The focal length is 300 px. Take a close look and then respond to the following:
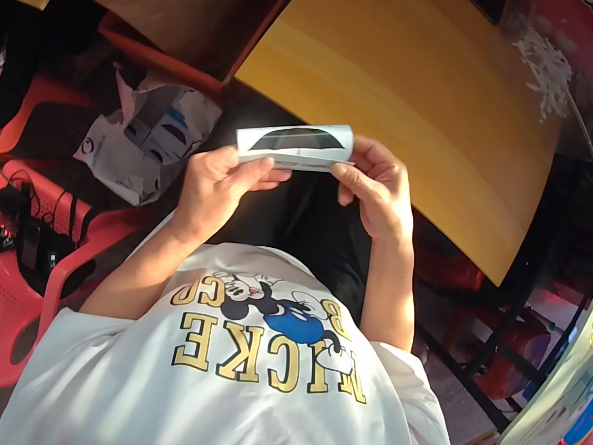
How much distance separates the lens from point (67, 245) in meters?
0.590

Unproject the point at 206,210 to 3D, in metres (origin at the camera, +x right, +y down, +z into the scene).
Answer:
(-0.085, -0.012, 0.273)

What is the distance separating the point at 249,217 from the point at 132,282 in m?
0.256

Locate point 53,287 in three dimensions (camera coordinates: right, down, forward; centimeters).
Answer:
(-45.0, 13.5, 41.8)

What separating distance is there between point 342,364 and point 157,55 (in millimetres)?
711

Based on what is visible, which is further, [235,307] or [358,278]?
[358,278]

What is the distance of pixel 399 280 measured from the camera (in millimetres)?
350

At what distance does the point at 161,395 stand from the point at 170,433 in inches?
1.23

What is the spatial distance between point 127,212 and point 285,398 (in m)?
0.678

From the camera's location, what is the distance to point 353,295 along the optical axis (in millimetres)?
469

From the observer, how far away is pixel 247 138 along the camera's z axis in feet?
0.915

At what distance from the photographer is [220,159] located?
270mm

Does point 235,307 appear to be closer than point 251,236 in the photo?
Yes

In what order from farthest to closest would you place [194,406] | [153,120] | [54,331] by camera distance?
[153,120]
[54,331]
[194,406]

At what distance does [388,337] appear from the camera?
37.6 cm

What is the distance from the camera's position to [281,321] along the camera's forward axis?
281mm

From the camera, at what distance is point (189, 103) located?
0.608 meters

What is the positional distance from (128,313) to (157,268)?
83 mm

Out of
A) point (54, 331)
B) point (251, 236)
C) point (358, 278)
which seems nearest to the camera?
point (54, 331)

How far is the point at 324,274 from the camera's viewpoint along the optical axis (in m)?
0.474

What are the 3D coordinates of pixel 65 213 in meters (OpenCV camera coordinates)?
(-0.561, -0.015, 0.572)

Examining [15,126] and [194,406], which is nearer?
[194,406]

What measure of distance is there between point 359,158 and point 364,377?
0.234 metres
